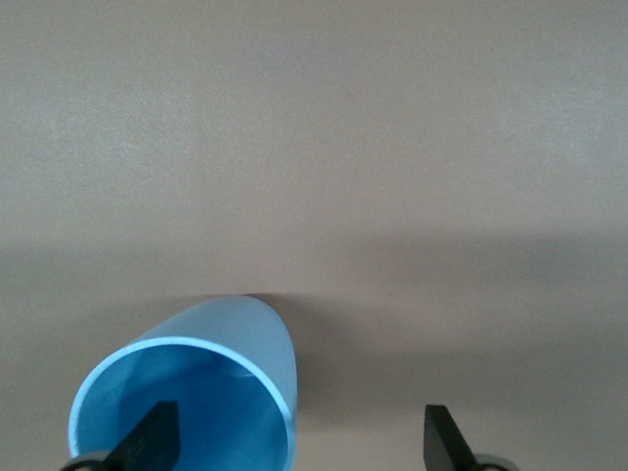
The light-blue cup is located 4.9cm from the end effector's fingertips.
